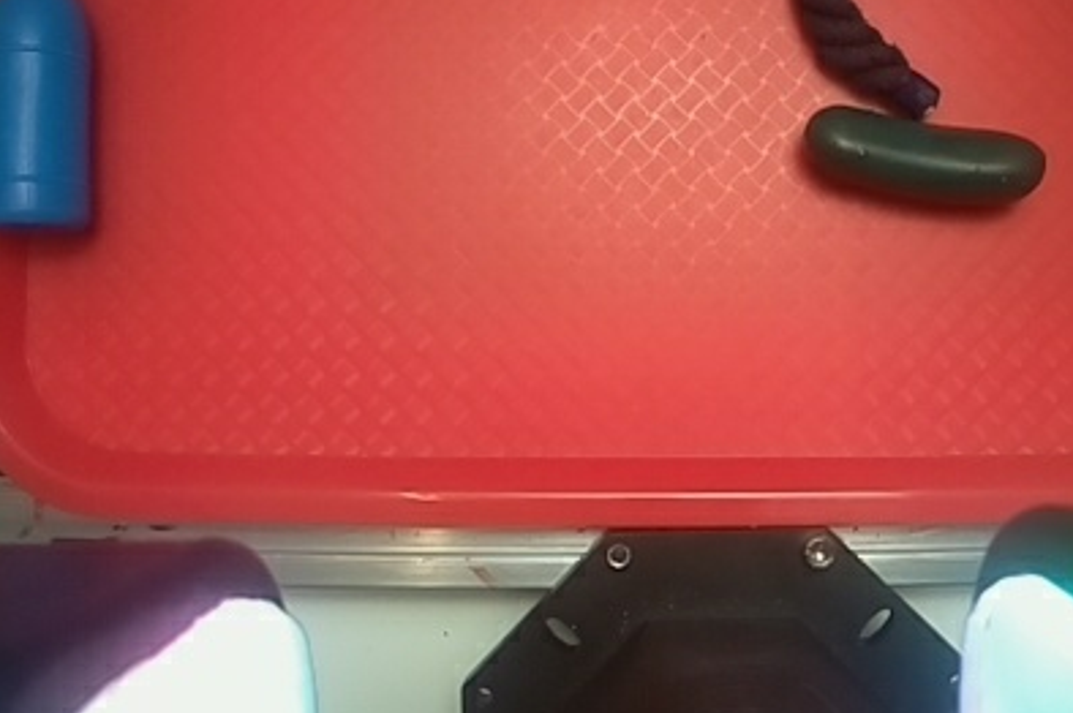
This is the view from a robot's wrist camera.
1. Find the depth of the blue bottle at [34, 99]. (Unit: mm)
Depth: 277 millimeters.
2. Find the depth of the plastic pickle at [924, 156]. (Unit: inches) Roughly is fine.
Roughly 11 inches.
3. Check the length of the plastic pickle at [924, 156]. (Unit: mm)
I'd guess 74 millimeters.
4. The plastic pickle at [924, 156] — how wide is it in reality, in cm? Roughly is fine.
2 centimeters
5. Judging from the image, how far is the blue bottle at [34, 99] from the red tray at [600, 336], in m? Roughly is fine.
Estimated: 0.20 meters.
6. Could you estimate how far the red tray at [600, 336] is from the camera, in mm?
Estimated at 289 millimeters.
